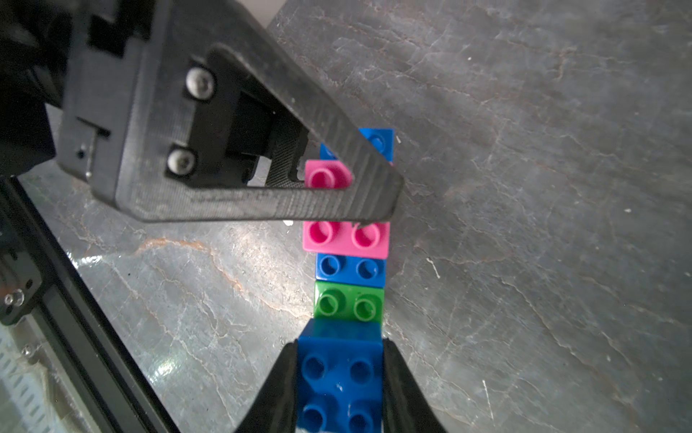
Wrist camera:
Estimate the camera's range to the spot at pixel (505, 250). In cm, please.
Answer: It's about 16.6 cm away.
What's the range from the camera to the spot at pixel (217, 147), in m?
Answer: Looks like 0.079 m.
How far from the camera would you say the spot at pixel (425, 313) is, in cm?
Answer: 17.5 cm.
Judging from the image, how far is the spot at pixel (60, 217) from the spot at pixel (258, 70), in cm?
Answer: Approximately 31.3 cm.
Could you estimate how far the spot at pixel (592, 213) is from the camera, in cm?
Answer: 15.7 cm.
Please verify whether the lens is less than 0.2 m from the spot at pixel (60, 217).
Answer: nope
